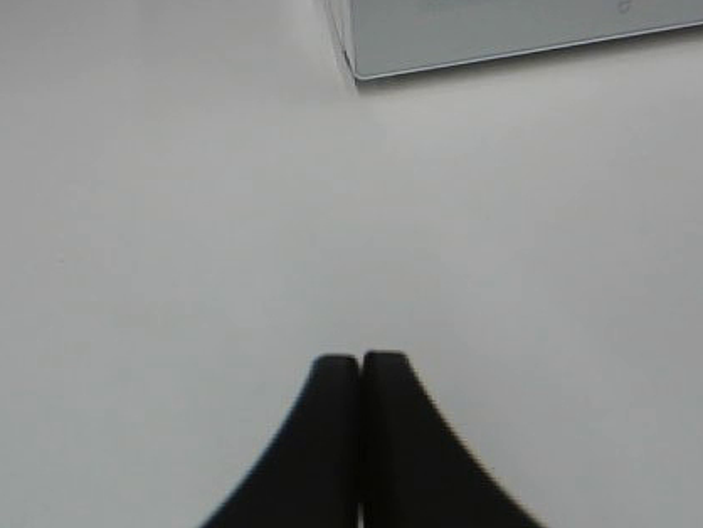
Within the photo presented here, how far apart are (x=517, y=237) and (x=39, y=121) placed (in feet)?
1.032

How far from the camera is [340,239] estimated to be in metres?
0.461

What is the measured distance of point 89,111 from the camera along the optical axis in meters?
0.540

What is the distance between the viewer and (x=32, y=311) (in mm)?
444

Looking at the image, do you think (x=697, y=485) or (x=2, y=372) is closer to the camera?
(x=697, y=485)

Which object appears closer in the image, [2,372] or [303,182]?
[2,372]

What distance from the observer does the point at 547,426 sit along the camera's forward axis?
15.22 inches

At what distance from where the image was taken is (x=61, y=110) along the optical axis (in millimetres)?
543

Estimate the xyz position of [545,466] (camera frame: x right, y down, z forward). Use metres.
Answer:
(0.086, 0.089, 0.375)

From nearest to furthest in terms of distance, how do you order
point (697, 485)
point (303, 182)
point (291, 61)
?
1. point (697, 485)
2. point (303, 182)
3. point (291, 61)

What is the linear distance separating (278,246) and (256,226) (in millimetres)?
20

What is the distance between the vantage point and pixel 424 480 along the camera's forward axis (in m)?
0.085

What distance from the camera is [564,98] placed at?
519 millimetres

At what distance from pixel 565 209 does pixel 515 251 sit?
4.3 centimetres

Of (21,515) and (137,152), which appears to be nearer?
(21,515)

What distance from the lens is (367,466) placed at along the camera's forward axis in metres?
0.098

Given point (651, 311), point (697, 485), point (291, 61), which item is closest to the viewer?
point (697, 485)

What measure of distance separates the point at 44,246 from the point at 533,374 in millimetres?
276

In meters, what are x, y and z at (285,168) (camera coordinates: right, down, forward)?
(-0.040, -0.057, 0.497)

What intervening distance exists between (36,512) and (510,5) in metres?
0.372

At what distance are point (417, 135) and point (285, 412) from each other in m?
0.198

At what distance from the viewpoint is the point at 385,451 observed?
3.60 inches

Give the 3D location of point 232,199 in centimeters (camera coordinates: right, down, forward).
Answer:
(-6.9, -3.8, 48.4)
